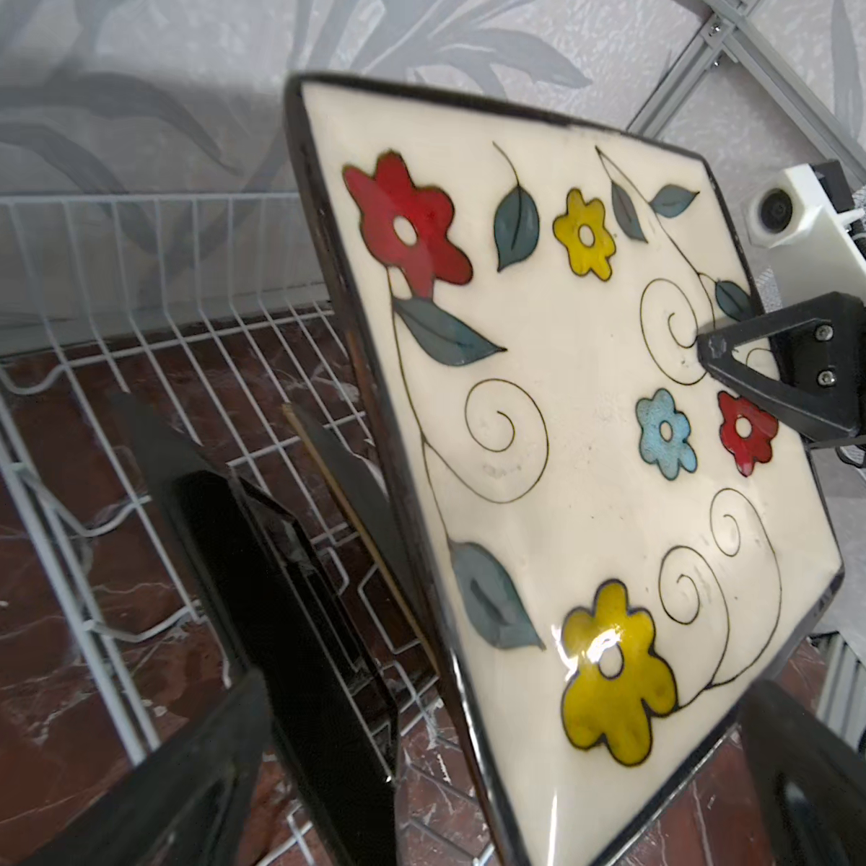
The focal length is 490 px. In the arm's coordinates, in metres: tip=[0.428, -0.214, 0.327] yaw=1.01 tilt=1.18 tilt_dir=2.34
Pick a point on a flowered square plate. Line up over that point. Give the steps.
Flowered square plate: pixel (608, 503)
Spot straight below the gripper: (340, 763)
Gap right in the image ≈ 0.055 m
Gap up in the image ≈ 0.066 m
Image right, in the arm's axes = (cos(yaw), sin(yaw)) = (cos(1.01), sin(1.01)) = (0.532, 0.847)
Image up, in the arm's axes = (-sin(yaw), cos(yaw)) = (-0.847, 0.532)
Move = gap right × image right + gap up × image up = 0.055 × (0.532, 0.847) + 0.066 × (-0.847, 0.532) = (-0.027, 0.082) m
Goal = tip + move = (0.428, -0.214) + (-0.027, 0.082) = (0.401, -0.132) m
Distance to move = √((-0.027)² + 0.082²) = 0.086 m
Already lined up (within 0.02 m)? 0.086 ≥ 0.02, so no
